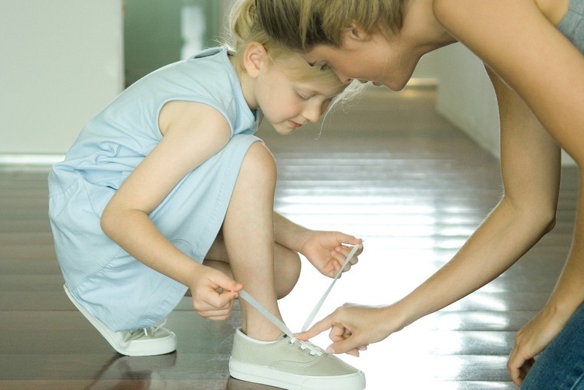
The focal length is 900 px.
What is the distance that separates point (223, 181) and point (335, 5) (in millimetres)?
371

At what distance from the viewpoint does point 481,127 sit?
168 inches

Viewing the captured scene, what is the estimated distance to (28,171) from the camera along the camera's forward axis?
337 cm

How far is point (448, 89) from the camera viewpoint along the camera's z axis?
5431 mm

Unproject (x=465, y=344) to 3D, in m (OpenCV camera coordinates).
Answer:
(0.29, 0.25, 1.51)

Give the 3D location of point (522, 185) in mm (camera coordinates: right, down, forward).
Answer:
(309, -12, 1199)

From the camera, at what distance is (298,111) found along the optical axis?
136 centimetres

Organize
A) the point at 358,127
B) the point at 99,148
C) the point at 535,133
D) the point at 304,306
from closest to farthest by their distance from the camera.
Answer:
the point at 535,133, the point at 99,148, the point at 304,306, the point at 358,127

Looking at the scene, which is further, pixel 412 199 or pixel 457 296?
pixel 412 199

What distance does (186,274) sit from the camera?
47.1 inches

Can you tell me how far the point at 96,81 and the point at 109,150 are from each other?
223 centimetres

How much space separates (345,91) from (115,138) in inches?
14.6

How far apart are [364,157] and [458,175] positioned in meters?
0.55

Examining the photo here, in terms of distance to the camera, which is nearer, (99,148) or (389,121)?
(99,148)

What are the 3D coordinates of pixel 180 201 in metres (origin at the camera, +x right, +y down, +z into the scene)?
(-0.17, 0.01, 1.34)

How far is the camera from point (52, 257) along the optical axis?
2.06 meters

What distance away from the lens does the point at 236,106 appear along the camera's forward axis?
1.39 metres

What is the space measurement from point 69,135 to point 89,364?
2301mm

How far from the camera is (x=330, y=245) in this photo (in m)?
1.44

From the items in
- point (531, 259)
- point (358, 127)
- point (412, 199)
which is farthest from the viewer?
point (358, 127)

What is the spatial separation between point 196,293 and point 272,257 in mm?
205

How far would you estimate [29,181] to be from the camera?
10.3 ft

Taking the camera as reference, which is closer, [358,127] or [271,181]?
[271,181]
